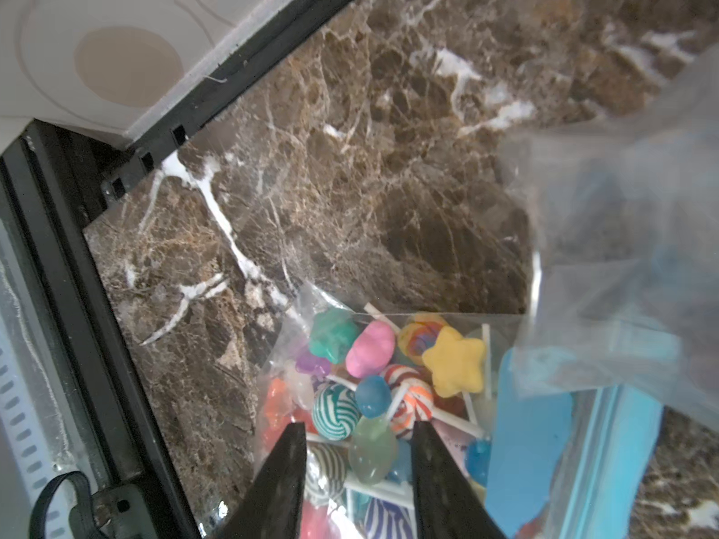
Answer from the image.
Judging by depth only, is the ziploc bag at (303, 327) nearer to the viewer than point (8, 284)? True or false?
true

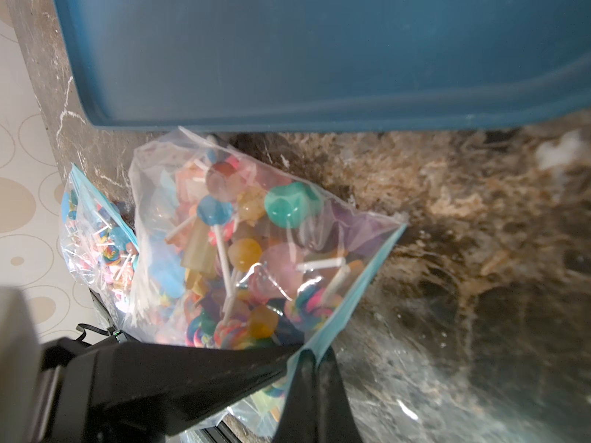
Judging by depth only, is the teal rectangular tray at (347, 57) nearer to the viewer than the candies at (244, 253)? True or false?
true

